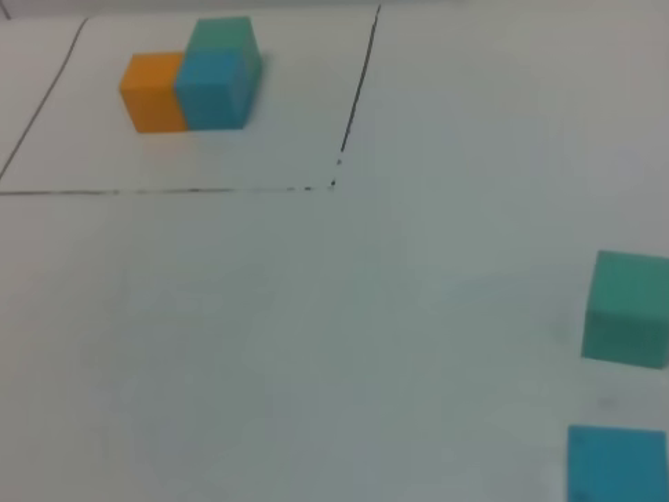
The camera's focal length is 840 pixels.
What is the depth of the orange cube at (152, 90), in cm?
56.0
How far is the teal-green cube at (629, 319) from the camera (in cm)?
40.1
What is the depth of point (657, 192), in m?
0.48
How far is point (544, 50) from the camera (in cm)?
58.9
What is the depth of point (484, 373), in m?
0.42
